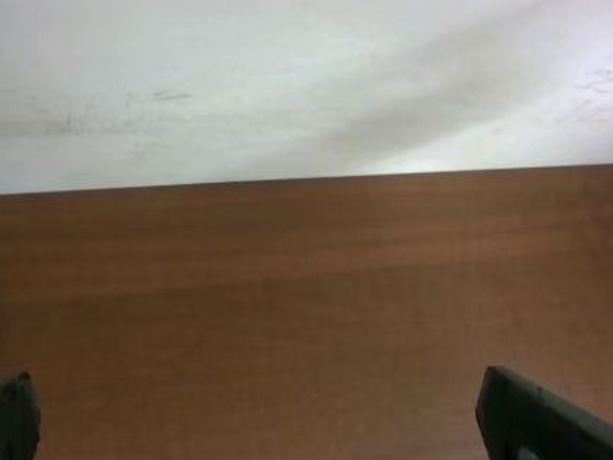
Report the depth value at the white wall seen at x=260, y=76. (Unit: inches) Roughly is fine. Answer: 19 inches
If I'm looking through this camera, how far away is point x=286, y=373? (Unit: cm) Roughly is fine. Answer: 54 centimeters
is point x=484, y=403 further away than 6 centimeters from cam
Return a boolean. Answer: true
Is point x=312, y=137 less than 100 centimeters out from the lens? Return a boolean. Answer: true
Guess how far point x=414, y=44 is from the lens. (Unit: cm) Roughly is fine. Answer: 49 centimeters
